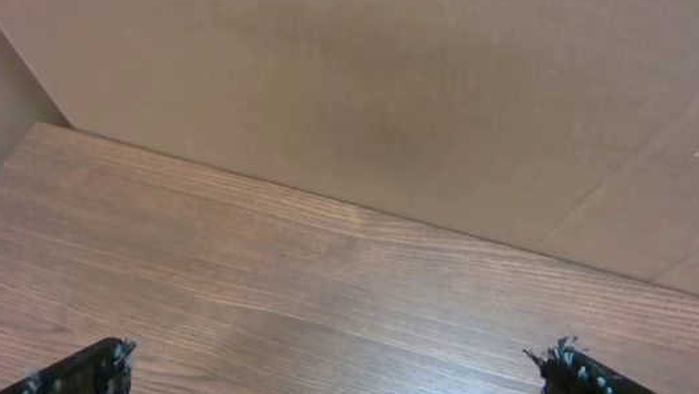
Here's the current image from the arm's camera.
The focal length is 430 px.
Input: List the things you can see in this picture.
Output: A brown wood-grain surface, a plain tan panel that looks like cardboard, and two dark, frayed gripper tips.
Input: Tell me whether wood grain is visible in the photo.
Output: Yes, it is.
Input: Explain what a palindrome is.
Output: A palindrome is a word or phrase that reads the same forwards and backwards, such as "level".
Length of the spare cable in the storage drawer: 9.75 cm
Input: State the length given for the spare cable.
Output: 9.75 cm
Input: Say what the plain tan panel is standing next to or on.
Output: The wood-grain surface
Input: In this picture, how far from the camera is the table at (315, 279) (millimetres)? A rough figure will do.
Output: 527 mm
